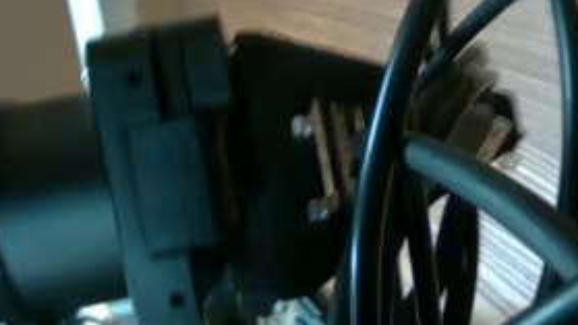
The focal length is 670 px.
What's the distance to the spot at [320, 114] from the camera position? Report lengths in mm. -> 164 mm
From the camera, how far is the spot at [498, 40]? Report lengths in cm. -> 39.3 cm
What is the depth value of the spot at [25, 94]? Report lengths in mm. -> 875 mm
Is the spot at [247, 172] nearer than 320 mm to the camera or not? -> yes
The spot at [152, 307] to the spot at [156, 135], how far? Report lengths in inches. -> 1.3 in
